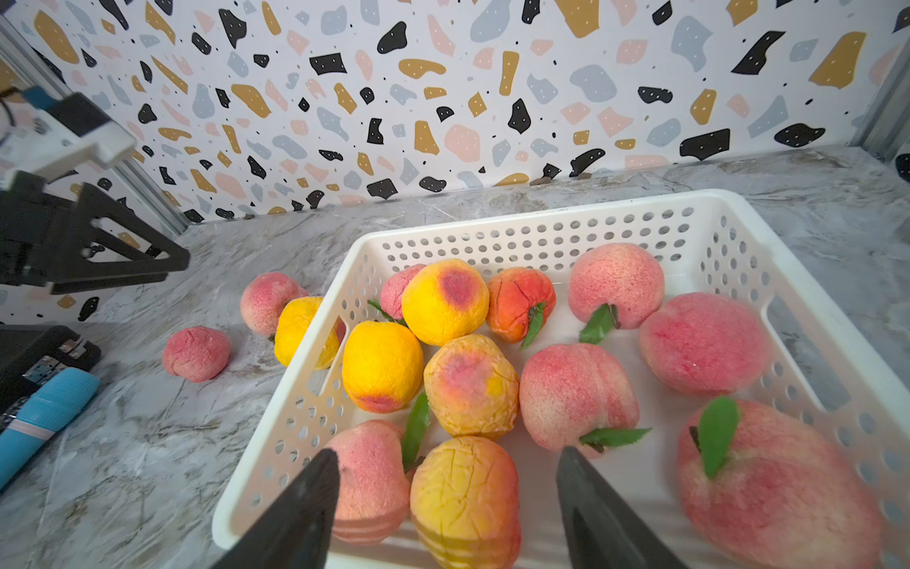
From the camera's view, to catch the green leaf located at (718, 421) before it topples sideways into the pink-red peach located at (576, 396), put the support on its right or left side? Left.
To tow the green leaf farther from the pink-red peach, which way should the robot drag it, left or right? Right.
